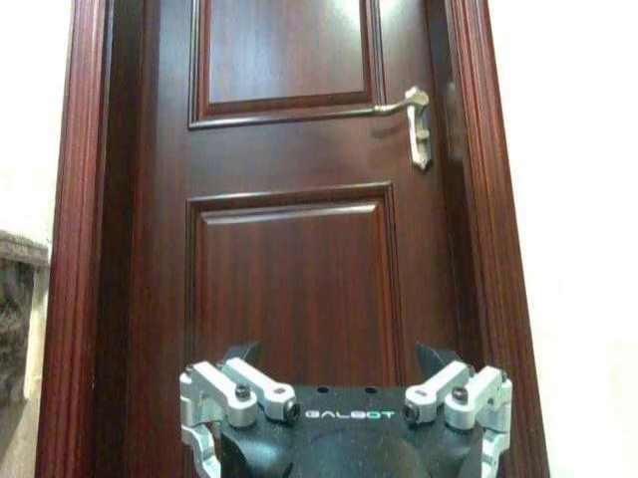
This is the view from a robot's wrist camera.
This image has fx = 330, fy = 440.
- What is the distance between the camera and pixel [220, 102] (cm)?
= 75.2
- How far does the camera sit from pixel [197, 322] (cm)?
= 67.7
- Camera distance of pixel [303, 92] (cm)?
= 75.4
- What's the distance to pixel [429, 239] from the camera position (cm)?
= 69.8
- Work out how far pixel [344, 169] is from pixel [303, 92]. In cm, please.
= 17.2
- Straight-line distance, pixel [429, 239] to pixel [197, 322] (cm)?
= 50.6
